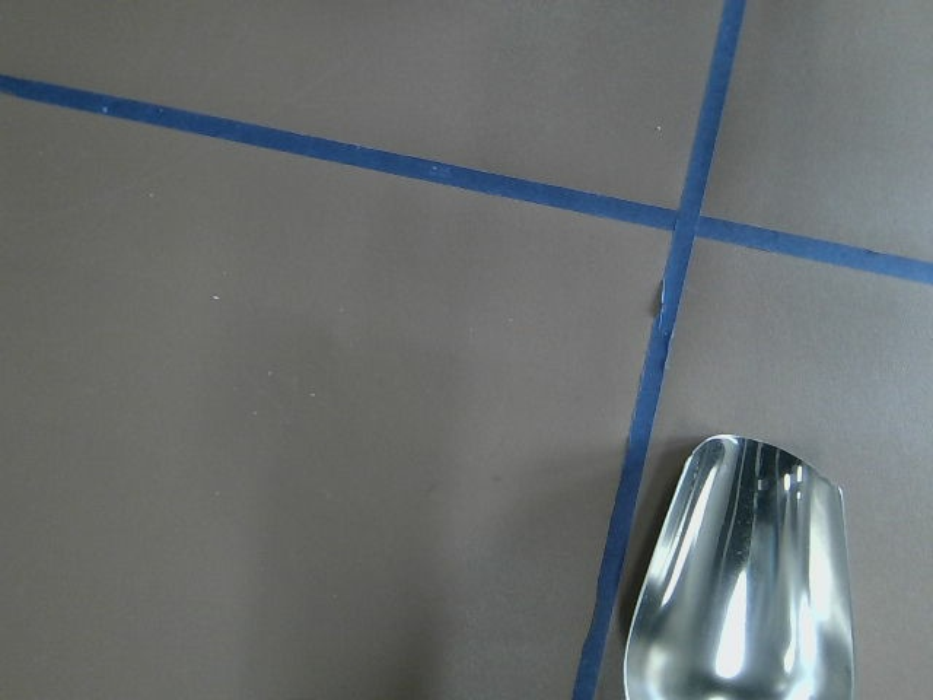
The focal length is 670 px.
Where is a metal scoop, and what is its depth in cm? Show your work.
Position in the image: (744, 613)
Edge pixels: (649, 567), (847, 567)
Apparent span = 847 - 649 = 198 px
Real span: about 9.1 cm
Depth = focal length * real span / apparent span = 670 * 9.1 / 198 = 30.8 cm
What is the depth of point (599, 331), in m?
0.320
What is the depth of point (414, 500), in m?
0.324
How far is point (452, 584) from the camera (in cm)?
32.4
